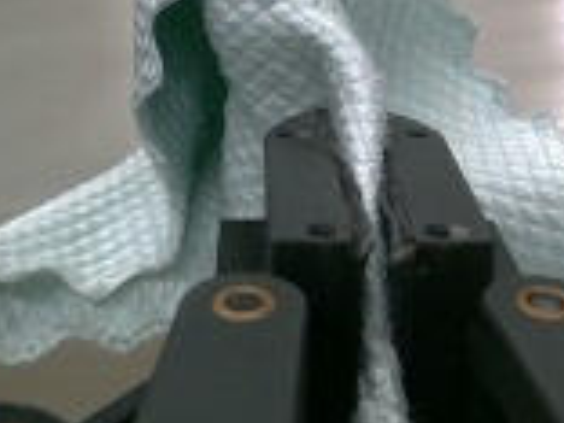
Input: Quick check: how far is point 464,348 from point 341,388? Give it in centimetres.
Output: approx. 1.3 cm
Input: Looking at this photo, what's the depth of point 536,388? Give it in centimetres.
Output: approx. 6.1 cm
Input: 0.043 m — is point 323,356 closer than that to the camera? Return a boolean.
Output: false
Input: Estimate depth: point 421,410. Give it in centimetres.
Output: approx. 8.0 cm
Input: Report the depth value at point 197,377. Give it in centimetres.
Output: approx. 6.2 cm
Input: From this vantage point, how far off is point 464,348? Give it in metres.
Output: approx. 0.077 m
